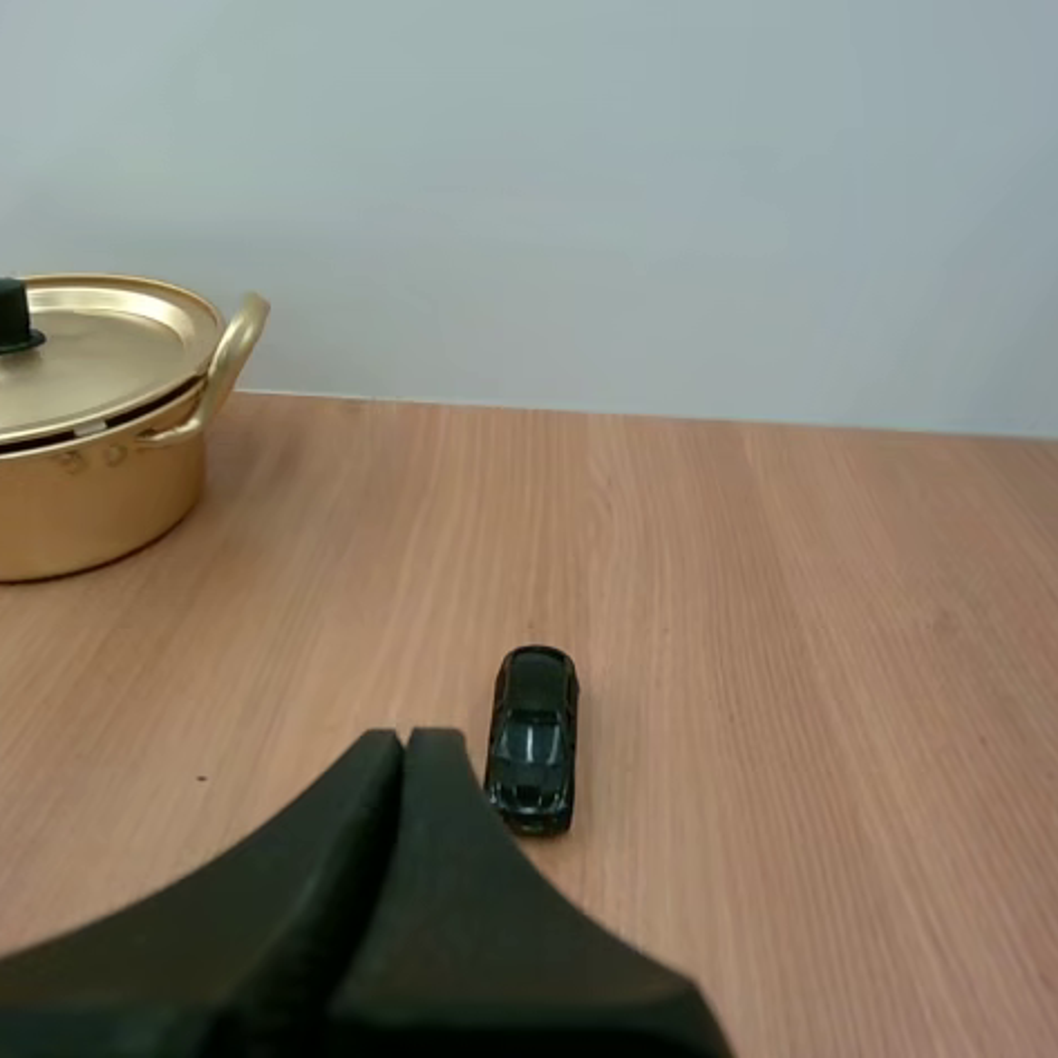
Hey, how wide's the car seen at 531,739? 2.6 cm
